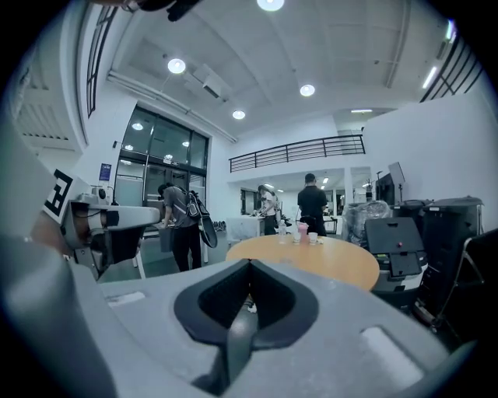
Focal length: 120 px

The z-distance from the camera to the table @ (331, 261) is 0.54m.
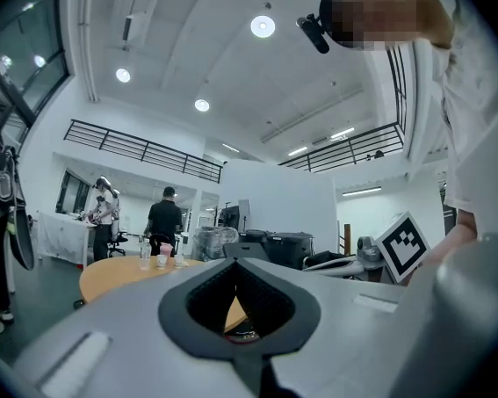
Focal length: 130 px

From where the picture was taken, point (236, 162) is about 4.51m away.
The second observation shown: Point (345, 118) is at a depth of 4.83m.
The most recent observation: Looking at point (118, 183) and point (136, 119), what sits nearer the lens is point (136, 119).
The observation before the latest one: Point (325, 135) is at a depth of 3.94m.
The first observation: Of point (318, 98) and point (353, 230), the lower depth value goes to point (353, 230).
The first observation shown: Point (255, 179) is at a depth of 5.45m.
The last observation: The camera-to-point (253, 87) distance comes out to 4.03m.
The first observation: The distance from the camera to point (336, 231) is 3.72m.
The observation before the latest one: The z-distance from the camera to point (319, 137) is 4.05m.
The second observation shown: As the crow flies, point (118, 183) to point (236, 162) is 5.60m.
